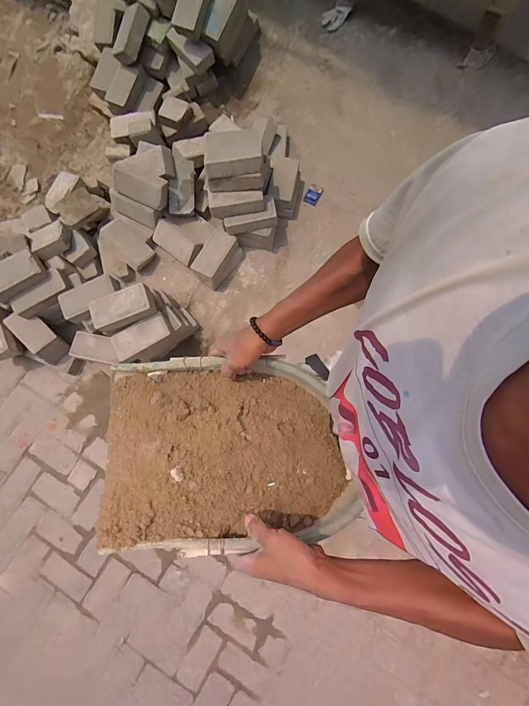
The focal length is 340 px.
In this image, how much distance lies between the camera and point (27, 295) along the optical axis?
122.3 cm

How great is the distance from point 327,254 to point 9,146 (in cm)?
157.8

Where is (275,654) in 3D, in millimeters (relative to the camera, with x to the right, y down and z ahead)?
(37, 1025, 1170)

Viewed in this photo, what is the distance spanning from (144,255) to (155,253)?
0.049m

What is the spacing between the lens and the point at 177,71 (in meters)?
1.453

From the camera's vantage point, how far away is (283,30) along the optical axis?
1471 mm

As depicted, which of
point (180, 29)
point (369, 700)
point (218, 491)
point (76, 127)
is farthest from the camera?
point (76, 127)

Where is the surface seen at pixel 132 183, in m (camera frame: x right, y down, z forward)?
(-0.492, -0.631, 1.283)

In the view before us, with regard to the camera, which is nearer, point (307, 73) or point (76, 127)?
point (307, 73)

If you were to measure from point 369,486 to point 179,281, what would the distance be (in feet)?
4.111

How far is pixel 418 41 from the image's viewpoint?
4.080 ft

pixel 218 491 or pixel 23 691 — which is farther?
pixel 23 691

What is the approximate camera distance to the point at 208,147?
4.101 feet

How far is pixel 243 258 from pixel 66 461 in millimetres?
1064

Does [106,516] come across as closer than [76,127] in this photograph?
Yes

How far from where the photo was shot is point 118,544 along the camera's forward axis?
45.7 centimetres

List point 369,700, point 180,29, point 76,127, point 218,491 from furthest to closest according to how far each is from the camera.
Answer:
point 76,127 → point 180,29 → point 369,700 → point 218,491

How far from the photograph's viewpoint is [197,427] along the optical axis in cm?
50.9

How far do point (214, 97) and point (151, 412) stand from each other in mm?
1527

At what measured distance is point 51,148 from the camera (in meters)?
1.602

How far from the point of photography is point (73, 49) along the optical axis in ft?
5.185

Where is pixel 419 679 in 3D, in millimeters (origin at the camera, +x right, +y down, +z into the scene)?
(510, 1073, 1132)

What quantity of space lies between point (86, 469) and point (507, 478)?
146.0cm
